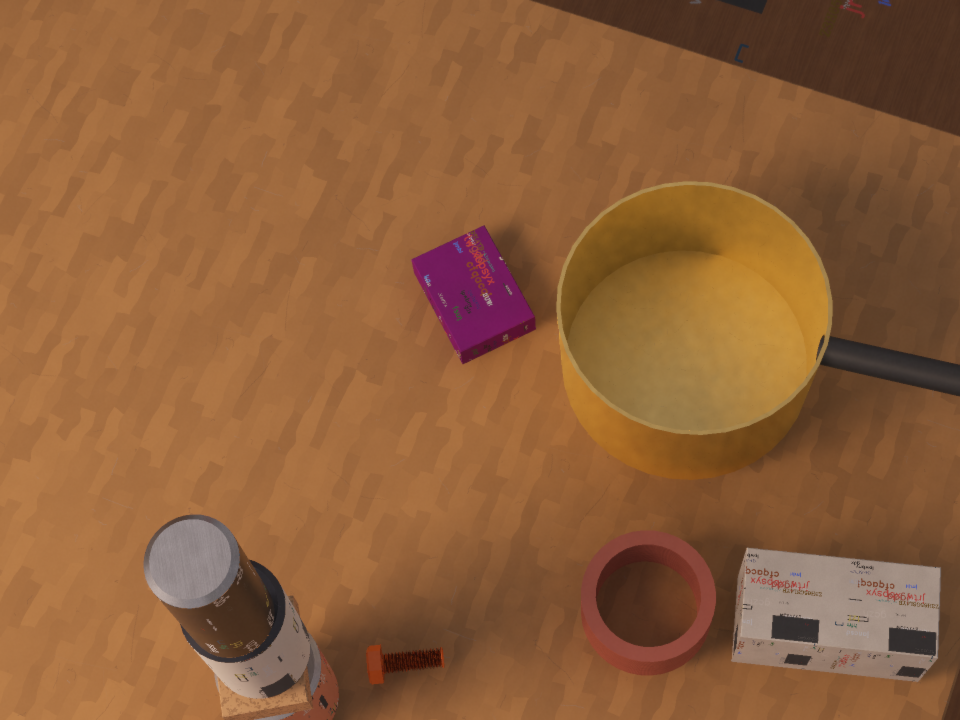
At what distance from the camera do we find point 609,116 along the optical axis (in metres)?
1.546

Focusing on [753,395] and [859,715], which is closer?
[859,715]

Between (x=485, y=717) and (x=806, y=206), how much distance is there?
1.591ft

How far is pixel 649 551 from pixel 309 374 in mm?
306

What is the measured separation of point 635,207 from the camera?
140.8 centimetres

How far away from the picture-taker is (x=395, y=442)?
145.2 cm

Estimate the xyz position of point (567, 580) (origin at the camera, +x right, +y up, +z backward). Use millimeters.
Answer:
(66, -166, -1406)

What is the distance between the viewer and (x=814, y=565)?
51.80 inches

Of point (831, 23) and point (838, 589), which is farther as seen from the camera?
point (831, 23)

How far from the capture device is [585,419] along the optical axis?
1423 mm

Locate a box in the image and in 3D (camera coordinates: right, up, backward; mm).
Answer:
(473, 294), at (-5, 51, -1464)

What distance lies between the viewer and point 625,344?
4.816ft

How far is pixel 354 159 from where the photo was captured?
60.77 inches

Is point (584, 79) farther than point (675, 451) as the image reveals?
Yes

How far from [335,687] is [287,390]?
24.7 cm

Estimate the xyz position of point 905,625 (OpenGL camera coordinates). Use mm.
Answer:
(296, -184, -1297)

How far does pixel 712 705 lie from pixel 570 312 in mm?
318

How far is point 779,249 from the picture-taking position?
1423mm
